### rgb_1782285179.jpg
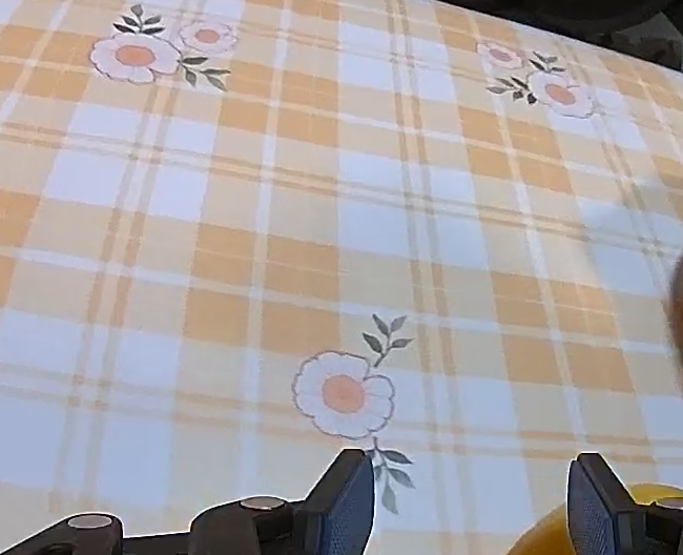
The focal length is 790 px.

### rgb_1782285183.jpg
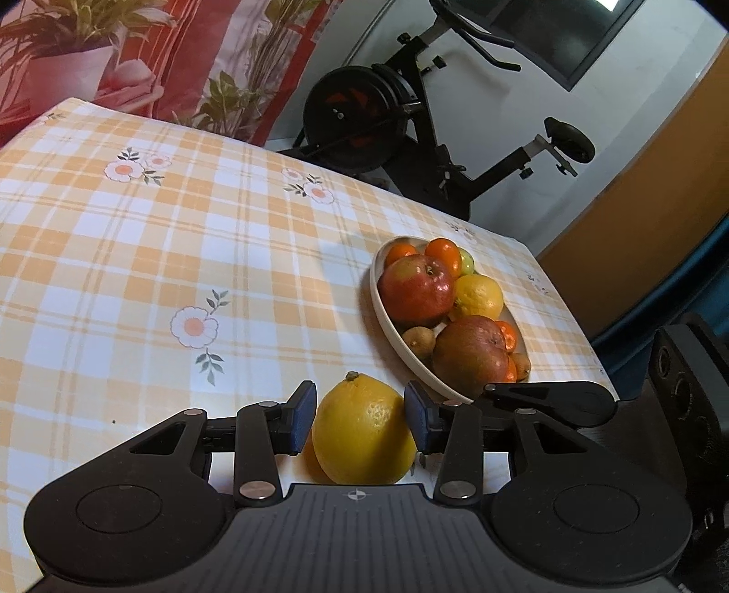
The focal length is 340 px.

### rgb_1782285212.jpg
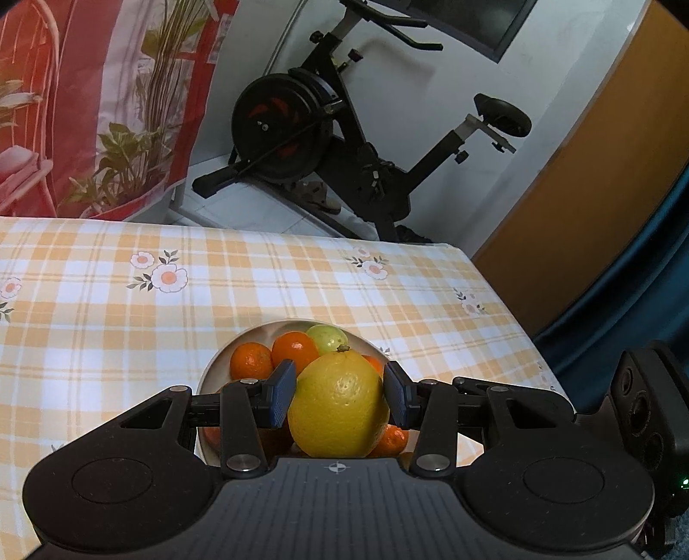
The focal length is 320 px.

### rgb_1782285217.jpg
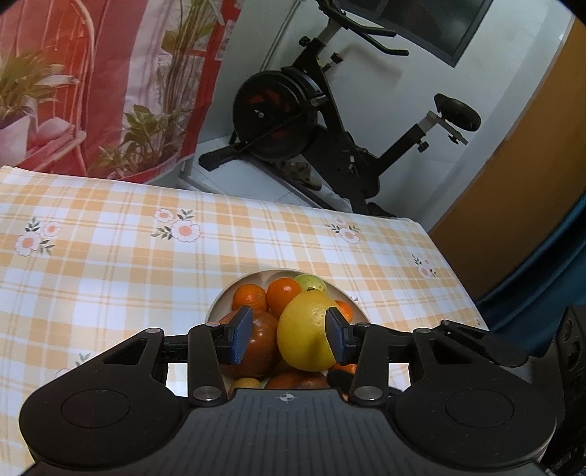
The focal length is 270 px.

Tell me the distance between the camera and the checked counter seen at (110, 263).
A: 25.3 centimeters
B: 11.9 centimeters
A
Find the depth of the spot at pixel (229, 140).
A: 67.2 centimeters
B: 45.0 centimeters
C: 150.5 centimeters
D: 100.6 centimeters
C
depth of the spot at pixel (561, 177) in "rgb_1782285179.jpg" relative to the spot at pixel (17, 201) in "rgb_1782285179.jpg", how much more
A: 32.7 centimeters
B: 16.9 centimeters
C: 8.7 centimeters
C
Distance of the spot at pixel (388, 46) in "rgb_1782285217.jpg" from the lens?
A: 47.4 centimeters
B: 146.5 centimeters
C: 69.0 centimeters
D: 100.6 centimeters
D
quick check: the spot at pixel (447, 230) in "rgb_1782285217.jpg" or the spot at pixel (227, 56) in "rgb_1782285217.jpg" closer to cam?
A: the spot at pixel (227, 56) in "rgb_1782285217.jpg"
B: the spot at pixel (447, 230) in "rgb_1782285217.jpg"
B
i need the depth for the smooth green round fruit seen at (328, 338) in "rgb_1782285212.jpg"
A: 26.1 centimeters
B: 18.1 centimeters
A
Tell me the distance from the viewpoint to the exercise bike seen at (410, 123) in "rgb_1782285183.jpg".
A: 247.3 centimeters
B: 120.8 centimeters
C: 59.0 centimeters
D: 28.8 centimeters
B
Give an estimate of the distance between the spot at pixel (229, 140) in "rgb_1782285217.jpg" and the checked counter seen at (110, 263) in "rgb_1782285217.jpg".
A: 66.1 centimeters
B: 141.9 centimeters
B
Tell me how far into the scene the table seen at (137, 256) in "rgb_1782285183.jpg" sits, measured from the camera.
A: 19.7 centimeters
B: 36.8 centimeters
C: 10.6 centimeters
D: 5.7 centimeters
A
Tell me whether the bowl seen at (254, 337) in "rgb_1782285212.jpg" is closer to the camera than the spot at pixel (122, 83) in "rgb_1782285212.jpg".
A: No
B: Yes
B
